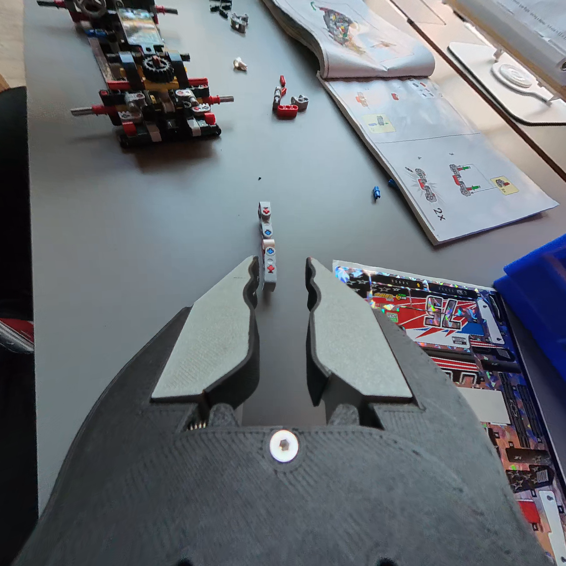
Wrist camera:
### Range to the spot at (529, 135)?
That's 35.5 cm.

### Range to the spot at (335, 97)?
That's 28.8 cm.

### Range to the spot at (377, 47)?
That's 34.7 cm.

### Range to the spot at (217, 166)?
That's 21.5 cm.

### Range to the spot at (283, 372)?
That's 15.3 cm.

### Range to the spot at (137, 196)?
That's 18.6 cm.

